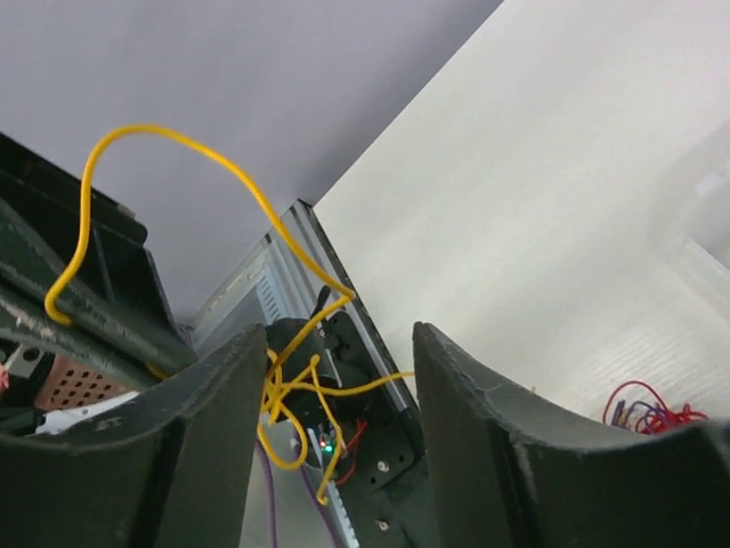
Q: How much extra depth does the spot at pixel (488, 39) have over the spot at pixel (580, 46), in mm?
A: Around 82 millimetres, I think.
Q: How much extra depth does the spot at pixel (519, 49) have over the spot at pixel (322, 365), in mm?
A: Around 117 millimetres, I think.
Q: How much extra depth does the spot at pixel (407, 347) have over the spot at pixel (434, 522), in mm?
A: Around 81 millimetres, I think.
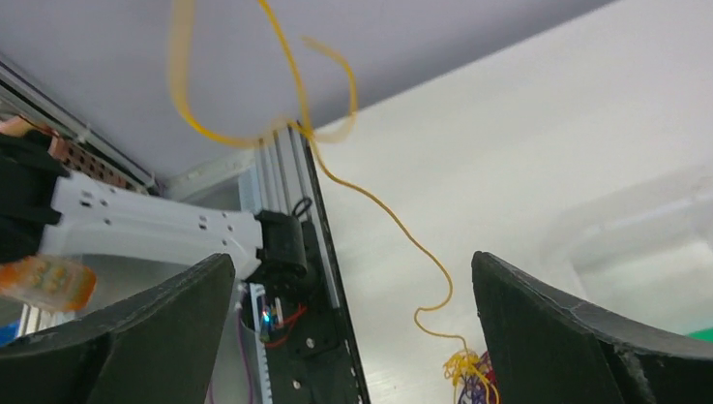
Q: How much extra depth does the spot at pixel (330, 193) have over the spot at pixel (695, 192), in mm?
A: Around 175 millimetres, I think.
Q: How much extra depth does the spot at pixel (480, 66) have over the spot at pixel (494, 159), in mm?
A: Around 94 millimetres, I think.
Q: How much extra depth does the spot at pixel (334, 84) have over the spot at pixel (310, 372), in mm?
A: Around 202 millimetres, I think.
